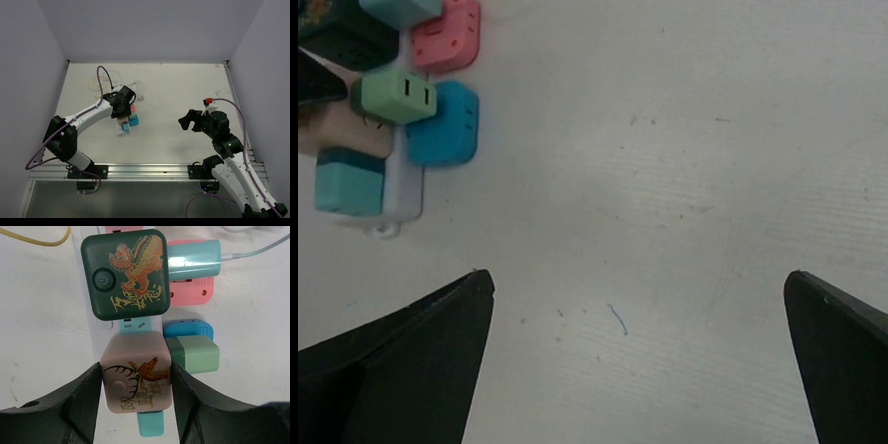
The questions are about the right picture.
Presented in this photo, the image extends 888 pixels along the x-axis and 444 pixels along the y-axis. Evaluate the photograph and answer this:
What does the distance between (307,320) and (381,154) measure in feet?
0.620

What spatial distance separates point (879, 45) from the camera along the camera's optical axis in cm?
27.4

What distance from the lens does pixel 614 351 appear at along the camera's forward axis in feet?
1.080

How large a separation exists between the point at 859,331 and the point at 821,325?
0.070ft

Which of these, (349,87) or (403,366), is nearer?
(403,366)

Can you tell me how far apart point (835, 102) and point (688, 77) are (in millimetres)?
95

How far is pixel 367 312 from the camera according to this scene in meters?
0.449

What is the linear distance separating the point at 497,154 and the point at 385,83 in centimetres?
9.0

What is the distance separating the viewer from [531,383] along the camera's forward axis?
0.357 metres

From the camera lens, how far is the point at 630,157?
344 millimetres

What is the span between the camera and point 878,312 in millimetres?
105

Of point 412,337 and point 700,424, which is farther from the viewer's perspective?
point 700,424

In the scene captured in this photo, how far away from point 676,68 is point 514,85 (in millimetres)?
135

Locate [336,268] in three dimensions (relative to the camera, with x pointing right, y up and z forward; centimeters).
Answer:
(-22.9, -4.1, 47.7)

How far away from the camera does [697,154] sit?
1.051 ft

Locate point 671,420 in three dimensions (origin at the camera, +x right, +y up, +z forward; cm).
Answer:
(4.8, -12.0, 30.4)

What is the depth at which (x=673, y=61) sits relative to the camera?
1.111 ft

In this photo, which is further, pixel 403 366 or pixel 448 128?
pixel 448 128

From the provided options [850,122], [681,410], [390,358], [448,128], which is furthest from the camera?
[448,128]

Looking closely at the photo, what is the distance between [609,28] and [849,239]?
221 millimetres

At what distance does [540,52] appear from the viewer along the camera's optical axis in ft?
1.301

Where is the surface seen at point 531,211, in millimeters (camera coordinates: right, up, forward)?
(-44, 7, 378)

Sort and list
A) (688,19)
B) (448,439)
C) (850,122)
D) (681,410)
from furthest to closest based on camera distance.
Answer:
(688,19)
(681,410)
(850,122)
(448,439)
